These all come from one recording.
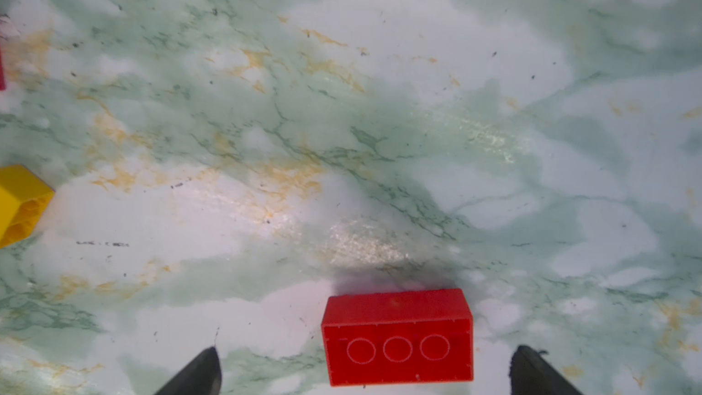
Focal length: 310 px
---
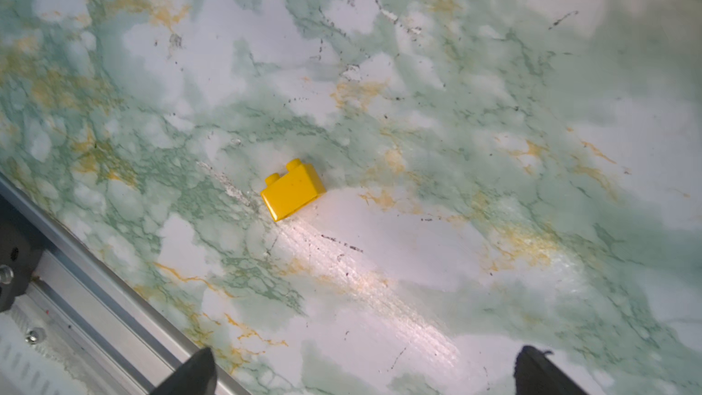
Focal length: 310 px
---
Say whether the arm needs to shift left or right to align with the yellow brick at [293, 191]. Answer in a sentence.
The answer is left.
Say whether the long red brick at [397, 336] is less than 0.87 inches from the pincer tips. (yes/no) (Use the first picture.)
No
